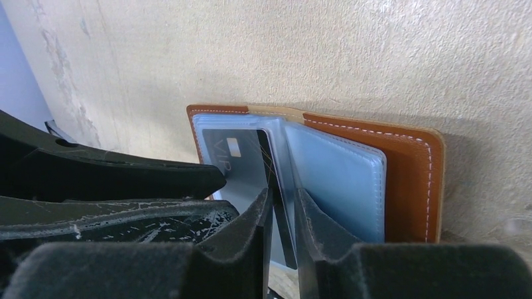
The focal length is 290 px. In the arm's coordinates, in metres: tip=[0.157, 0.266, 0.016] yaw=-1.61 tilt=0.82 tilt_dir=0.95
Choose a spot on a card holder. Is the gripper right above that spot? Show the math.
Card holder: pixel (410, 145)
Where the gripper would land: (285, 192)
Error right in the picture ≈ 0.056 m
Error up in the picture ≈ 0.043 m
Picture right, in the arm's axes = (cos(yaw), sin(yaw)) = (cos(-1.61), sin(-1.61)) = (-0.039, -0.999)
Picture up, in the arm's axes = (-sin(yaw), cos(yaw)) = (0.999, -0.039)
Move = error right × picture right + error up × picture up = 0.056 × (-0.039, -0.999) + 0.043 × (0.999, -0.039) = (0.041, -0.058) m
Goal = tip + move = (0.157, 0.266) + (0.041, -0.058) = (0.198, 0.208) m
Length of the move = √(0.041² + (-0.058)²) = 0.071 m
Lined up (within 0.02 m)? 0.071 ≥ 0.02, so no
